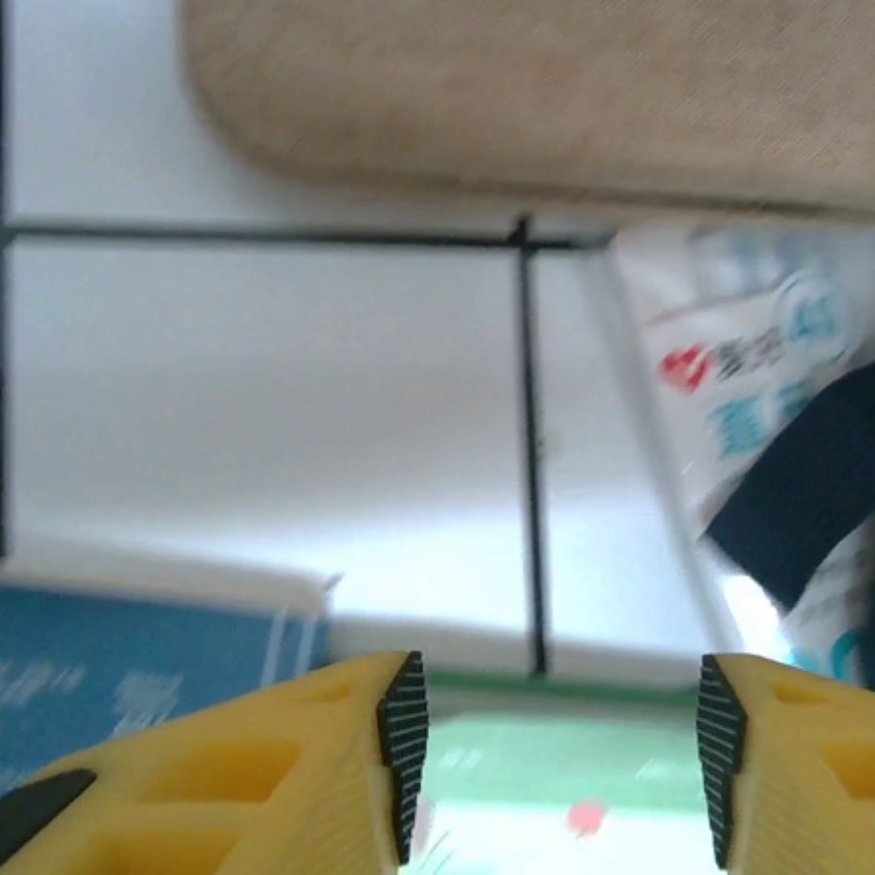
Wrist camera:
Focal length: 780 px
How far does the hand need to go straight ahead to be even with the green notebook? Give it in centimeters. about 2.7 cm
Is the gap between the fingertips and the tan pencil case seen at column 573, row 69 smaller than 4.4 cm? no
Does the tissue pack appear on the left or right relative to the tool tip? right
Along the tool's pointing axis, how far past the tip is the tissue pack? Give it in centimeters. about 9.0 cm
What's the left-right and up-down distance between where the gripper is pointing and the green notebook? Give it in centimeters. left by 0.1 cm, then down by 6.2 cm
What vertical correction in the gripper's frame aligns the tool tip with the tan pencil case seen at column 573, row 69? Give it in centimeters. up by 6.5 cm
